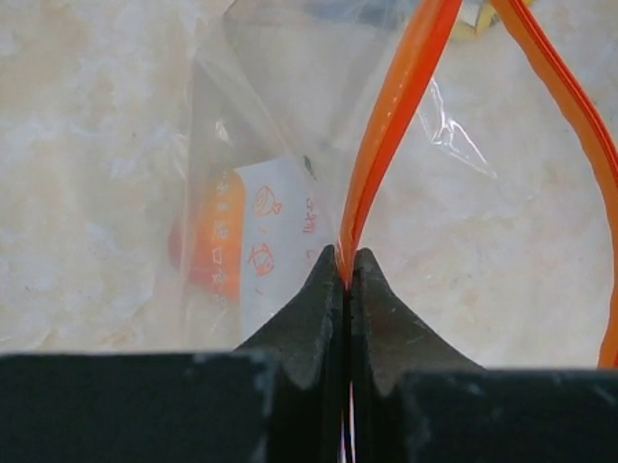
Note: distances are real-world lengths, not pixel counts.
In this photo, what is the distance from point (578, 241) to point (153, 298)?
0.290 meters

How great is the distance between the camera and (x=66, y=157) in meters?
0.343

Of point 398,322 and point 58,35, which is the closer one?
point 398,322

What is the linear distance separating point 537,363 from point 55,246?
314 millimetres

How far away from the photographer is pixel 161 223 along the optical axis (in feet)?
1.126

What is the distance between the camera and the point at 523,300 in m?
0.359

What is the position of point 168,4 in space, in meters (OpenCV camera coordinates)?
(-0.097, -0.157, 0.368)

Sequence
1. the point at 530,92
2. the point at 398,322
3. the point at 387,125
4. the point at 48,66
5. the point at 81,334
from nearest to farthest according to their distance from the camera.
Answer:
1. the point at 398,322
2. the point at 387,125
3. the point at 81,334
4. the point at 48,66
5. the point at 530,92

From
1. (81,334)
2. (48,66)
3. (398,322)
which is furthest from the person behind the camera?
(48,66)

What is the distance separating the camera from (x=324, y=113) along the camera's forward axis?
367 mm

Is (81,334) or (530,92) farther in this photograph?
(530,92)

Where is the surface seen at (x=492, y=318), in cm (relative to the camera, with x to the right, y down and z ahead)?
(12.2, 5.8, 35.5)

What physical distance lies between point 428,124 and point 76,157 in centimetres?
23.5

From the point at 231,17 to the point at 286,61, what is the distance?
0.050 meters

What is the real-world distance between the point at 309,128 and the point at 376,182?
24.8 cm

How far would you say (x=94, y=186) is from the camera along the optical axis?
0.342 m

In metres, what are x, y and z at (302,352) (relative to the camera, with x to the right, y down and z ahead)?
(-0.001, 0.018, 0.082)

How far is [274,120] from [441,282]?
15.6 centimetres

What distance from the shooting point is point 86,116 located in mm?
349

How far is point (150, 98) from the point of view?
0.356 m

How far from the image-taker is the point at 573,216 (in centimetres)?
37.4

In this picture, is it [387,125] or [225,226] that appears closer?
[387,125]

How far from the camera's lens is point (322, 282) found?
4.60 inches
